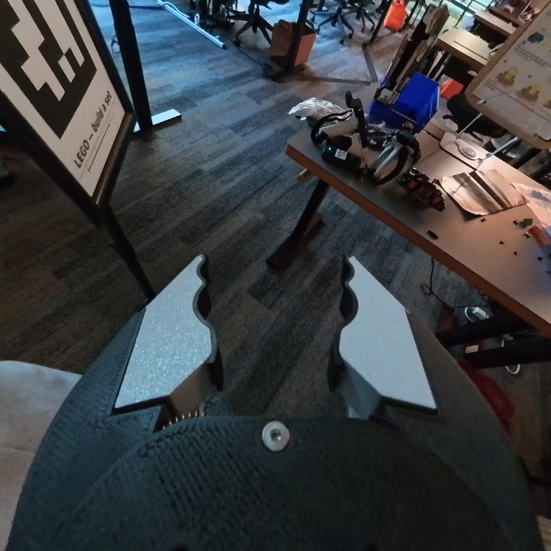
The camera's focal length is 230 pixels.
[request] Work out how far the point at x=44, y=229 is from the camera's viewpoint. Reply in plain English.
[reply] 1104 mm, roughly.
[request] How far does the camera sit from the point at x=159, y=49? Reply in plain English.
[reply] It's about 2104 mm away.
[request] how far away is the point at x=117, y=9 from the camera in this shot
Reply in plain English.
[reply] It's about 1099 mm away.
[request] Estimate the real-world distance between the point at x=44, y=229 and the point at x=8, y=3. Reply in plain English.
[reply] Estimated: 1256 mm.
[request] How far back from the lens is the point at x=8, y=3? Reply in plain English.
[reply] Roughly 199 mm.
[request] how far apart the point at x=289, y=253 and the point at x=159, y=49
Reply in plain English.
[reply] Estimated: 2351 mm.
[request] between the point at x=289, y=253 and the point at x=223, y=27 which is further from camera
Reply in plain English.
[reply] the point at x=223, y=27
